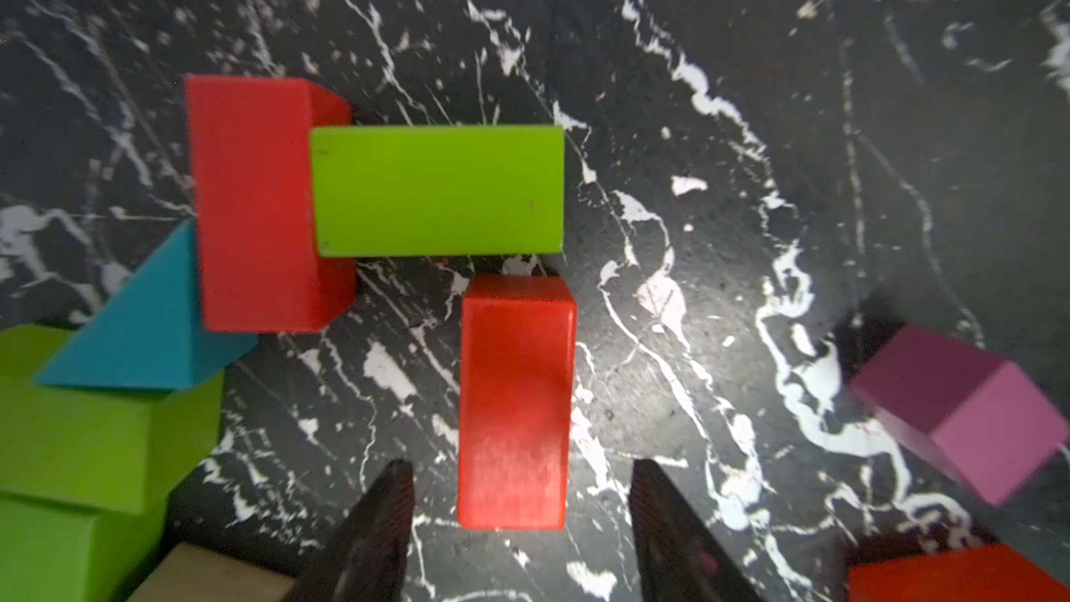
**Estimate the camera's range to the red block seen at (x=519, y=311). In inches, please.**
4 in

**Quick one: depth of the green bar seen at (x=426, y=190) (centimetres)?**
10 cm

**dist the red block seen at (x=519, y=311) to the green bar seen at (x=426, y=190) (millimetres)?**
36 mm

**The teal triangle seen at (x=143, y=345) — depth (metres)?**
0.10 m

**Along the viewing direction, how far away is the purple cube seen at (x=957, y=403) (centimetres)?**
12 cm

